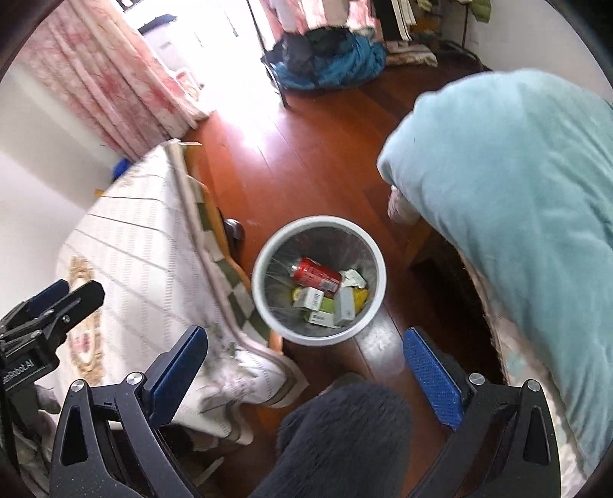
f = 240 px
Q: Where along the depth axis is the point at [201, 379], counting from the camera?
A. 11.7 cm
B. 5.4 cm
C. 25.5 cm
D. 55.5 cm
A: C.
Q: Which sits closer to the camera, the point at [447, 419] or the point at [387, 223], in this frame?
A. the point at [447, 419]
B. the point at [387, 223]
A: A.
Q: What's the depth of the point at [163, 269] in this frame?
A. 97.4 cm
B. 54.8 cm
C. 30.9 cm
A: C.
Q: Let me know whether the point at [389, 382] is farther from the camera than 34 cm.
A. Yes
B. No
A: A.
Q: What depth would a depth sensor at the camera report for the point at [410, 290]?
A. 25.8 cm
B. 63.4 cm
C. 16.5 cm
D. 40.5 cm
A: B.
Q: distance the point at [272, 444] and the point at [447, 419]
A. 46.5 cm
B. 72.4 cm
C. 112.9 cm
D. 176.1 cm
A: B.
